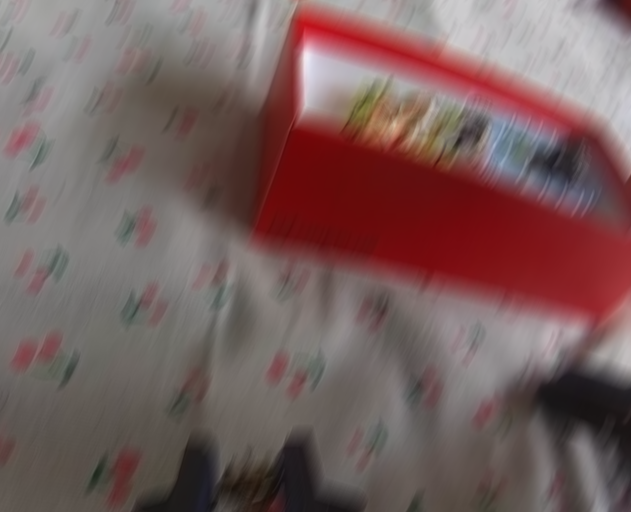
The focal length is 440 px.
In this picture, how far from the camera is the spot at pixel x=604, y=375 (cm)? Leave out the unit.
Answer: 18.7
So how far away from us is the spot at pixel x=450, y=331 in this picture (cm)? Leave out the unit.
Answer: 19.9
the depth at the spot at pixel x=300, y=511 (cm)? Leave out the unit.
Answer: 8.6
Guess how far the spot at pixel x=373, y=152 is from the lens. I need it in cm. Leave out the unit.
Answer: 16.8
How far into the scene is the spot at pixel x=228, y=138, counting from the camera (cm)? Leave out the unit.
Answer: 22.3
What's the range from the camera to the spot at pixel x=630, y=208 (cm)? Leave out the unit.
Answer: 23.0
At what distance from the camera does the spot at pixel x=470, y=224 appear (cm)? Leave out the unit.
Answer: 19.1
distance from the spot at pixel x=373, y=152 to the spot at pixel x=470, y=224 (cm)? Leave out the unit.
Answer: 5.0
